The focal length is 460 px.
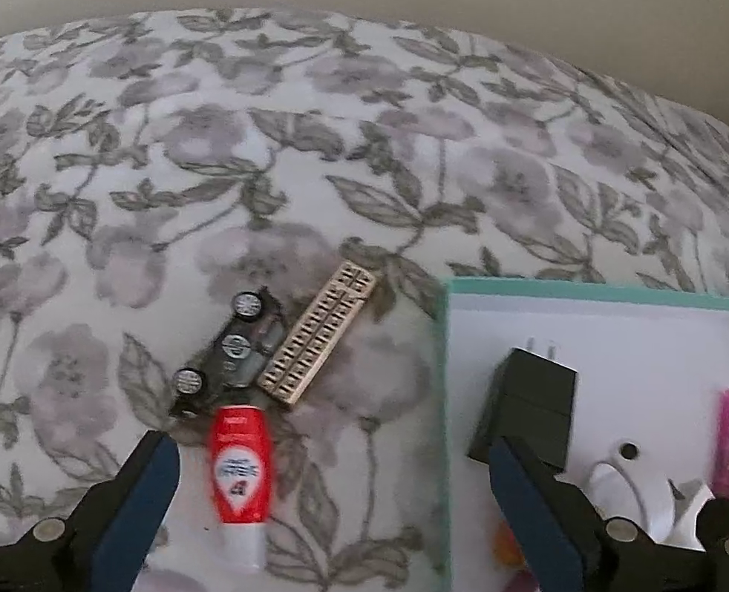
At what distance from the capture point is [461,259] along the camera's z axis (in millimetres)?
257

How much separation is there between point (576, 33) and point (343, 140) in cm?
31.7

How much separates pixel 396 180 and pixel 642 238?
0.596 feet

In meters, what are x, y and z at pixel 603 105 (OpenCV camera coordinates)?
(0.222, -0.176, 0.354)

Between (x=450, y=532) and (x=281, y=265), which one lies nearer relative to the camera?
(x=450, y=532)

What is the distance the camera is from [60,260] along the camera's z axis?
0.235 m

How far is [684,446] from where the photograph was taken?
0.214m

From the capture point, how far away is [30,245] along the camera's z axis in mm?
237

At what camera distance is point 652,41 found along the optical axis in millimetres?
369

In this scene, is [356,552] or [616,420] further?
[616,420]

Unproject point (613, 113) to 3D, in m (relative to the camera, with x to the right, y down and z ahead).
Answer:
(0.231, -0.169, 0.351)

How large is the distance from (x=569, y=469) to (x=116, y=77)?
0.437 m

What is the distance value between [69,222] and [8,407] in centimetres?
12.4

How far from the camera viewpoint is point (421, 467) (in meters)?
0.203

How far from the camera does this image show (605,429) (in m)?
0.216

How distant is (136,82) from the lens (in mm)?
315

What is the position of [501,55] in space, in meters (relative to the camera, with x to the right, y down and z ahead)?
(0.129, -0.222, 0.367)

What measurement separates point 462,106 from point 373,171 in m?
0.104

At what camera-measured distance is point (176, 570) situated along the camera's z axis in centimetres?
16.8

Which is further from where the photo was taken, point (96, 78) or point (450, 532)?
point (96, 78)

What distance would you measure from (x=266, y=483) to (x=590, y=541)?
0.145 metres

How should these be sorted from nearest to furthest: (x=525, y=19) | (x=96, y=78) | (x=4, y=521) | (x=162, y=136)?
1. (x=4, y=521)
2. (x=162, y=136)
3. (x=96, y=78)
4. (x=525, y=19)

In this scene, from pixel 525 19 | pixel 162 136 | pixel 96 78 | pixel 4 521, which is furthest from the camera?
pixel 525 19
